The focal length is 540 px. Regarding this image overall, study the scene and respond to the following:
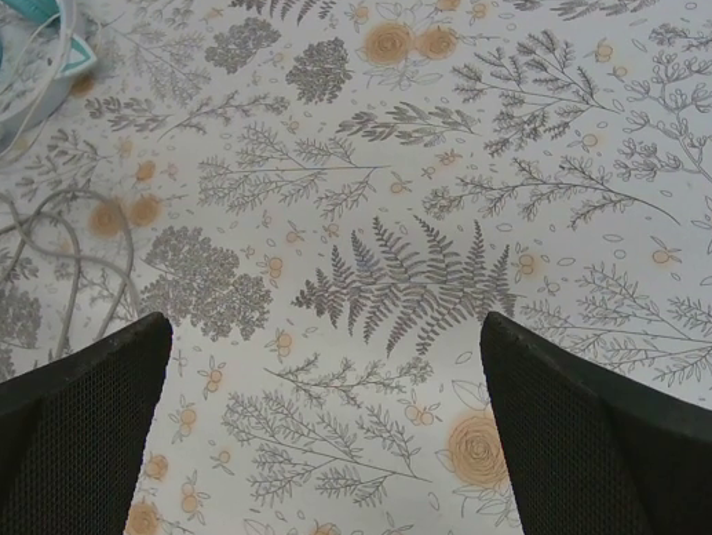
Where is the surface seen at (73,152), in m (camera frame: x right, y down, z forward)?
(-0.276, -0.113, 0.511)

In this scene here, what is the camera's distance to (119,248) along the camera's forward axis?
0.464m

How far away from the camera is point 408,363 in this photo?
36.8 centimetres

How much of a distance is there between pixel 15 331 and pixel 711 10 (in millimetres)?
604

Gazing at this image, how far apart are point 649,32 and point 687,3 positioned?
0.101 ft

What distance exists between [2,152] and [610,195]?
0.571 metres

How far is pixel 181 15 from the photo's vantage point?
0.516 m

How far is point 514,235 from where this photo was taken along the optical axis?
14.54 inches

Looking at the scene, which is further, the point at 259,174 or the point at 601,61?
the point at 259,174

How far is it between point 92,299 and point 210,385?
143mm

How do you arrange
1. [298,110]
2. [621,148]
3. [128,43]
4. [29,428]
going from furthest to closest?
[128,43] → [298,110] → [621,148] → [29,428]

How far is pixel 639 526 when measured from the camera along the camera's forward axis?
75 mm

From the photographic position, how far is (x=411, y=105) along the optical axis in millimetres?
417

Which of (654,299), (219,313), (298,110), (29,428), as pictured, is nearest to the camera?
(29,428)

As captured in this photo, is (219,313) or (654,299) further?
(219,313)

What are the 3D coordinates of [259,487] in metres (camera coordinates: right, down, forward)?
(-0.067, 0.153, 0.375)

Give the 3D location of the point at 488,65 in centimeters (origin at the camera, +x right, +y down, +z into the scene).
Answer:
(9.9, -15.2, 40.7)

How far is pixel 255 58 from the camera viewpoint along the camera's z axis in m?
0.474

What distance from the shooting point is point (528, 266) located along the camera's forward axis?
362 mm

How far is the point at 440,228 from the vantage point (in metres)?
0.386

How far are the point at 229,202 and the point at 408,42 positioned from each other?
0.195 meters

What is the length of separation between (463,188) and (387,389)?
0.150 m
